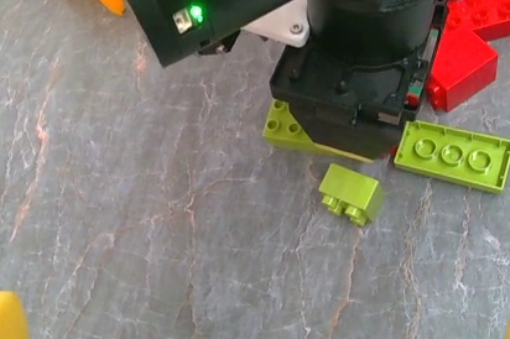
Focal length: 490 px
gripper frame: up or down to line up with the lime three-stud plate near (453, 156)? down
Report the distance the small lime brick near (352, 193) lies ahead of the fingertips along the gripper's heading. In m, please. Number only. 0.176
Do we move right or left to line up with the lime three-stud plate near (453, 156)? right
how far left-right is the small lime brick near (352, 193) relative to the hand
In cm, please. right 5.1
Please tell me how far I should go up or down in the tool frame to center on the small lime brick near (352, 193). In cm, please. down 8.5
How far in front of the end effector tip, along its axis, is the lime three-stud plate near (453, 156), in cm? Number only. 19.7
